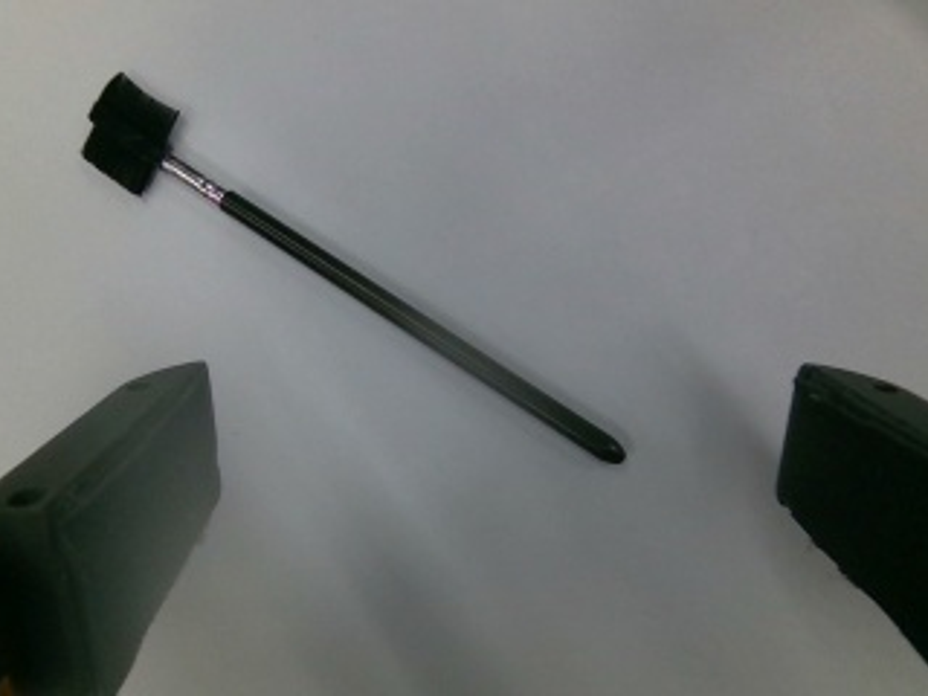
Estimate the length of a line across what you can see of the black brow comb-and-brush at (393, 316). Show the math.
Physical span: about 15.9 cm
Edges: (93, 110), (602, 460)
Span in pixels = sqrt((602 - 93)^2 + (460 - 110)^2) = 618 px
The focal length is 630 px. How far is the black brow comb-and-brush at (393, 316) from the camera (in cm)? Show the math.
Distance from the camera = focal length * physical span / span in pixels = 630 * 15.9 / 618 = 16.2 cm
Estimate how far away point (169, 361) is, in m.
0.17
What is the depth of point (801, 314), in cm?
13.1
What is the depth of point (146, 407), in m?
0.08
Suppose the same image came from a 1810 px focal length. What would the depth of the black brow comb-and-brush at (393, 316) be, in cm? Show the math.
Distance from the camera = focal length * physical span / span in pixels = 1810 * 15.9 / 618 = 46.6 cm
